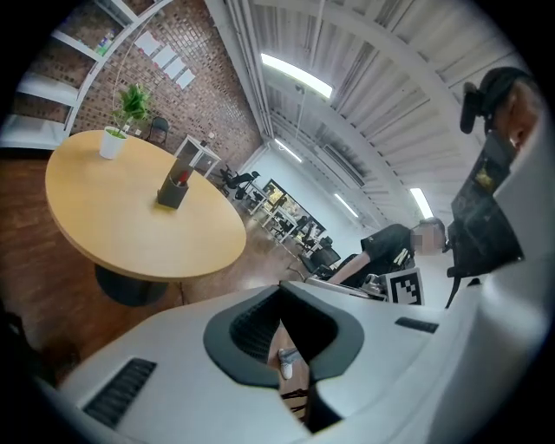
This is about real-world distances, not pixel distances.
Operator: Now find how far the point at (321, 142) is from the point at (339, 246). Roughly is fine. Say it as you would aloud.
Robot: eleven feet
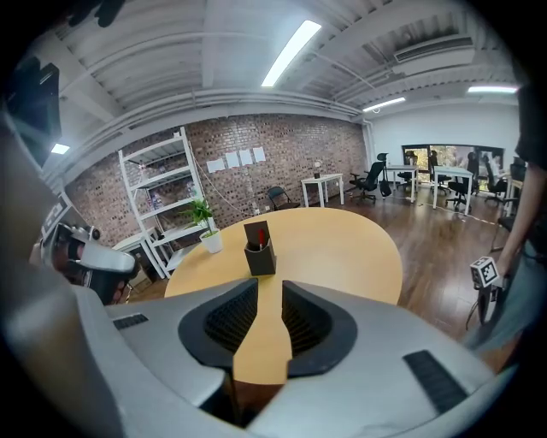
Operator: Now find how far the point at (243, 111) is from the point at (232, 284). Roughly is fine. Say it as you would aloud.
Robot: ten feet
